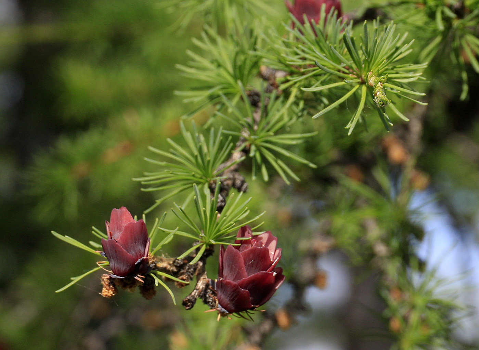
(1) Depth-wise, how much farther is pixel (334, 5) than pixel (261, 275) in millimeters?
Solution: Around 23 mm deeper.
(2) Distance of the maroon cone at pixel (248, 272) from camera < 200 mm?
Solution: yes
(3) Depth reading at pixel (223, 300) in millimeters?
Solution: Depth: 88 mm.
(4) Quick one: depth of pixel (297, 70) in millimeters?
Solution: That's 105 mm.
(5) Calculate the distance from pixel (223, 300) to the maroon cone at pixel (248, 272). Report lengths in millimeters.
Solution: About 7 mm apart.
